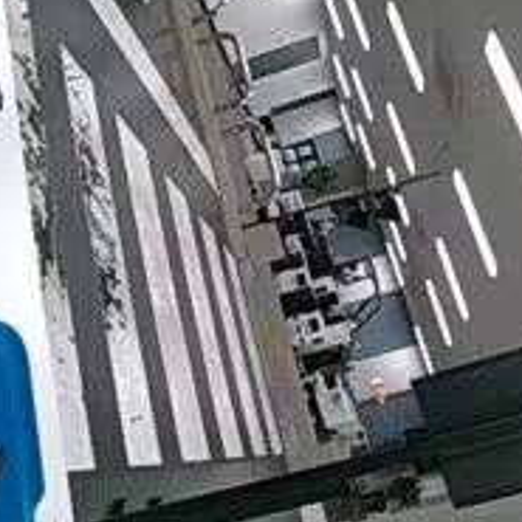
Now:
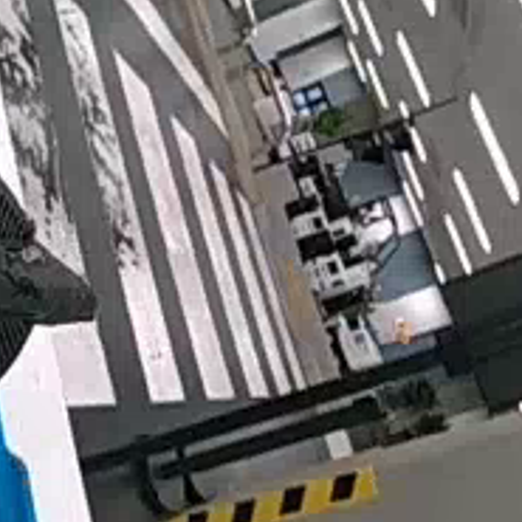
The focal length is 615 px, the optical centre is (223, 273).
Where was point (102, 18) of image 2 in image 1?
[106, 81]
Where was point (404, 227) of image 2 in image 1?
[386, 287]
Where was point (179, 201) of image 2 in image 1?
[167, 260]
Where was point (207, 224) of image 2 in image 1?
[193, 283]
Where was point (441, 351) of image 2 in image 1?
[410, 447]
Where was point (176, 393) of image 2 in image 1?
[153, 457]
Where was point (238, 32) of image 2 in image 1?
[235, 89]
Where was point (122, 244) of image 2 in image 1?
[111, 305]
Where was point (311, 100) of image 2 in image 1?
[302, 156]
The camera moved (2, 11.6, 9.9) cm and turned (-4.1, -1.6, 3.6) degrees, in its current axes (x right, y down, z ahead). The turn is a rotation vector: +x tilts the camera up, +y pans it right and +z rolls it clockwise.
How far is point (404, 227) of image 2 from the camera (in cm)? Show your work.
In image 1: (386, 287)
Lens distortion: small
Corrected for the turn = (386, 287) rotated by (4.1, 1.6, -3.6) degrees = (404, 232)
Parallax in y = 232 - 227 = 5 px, too small to triangulate
Depth ≈ 817.0 cm
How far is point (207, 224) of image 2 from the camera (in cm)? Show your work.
In image 1: (193, 283)
Lens distortion: small
Corrected for the turn = (193, 283) rotated by (4.1, 1.6, -3.6) degrees = (209, 240)
Parallax in y = 240 - 224 = 16 px
Pixels from centre = 240 - 273 = -33 px
Depth = (focal length · move down - pixels from centre · move ahead) / parallax = (615 · 11.6 - (-33) · 9.9) / 16 = (7134 - (-326.7)) / 16 = 7460.7 / 16 = 466.3 cm
